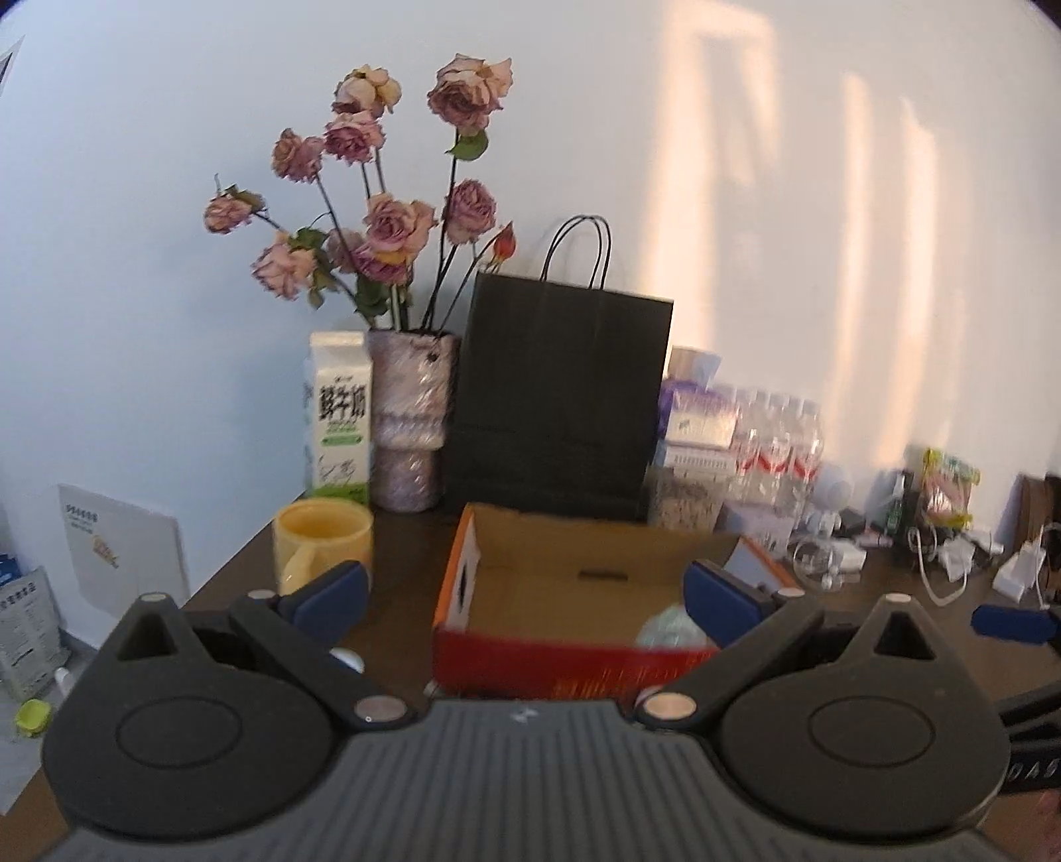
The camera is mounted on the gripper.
Question: Should the photographer's focus distance for the vase located at 410,363 be set nearer or farther compared with that for the yellow mug located at 300,552?
Answer: farther

Question: If a flash went off at the camera, which object would its light reach last, the vase located at 410,363 or the yellow mug located at 300,552?
Answer: the vase

Question: Drag the yellow mug located at 300,552 horizontally toward the nearest side edge of the frame. Which of its sides is at the front, left or right?
Answer: left

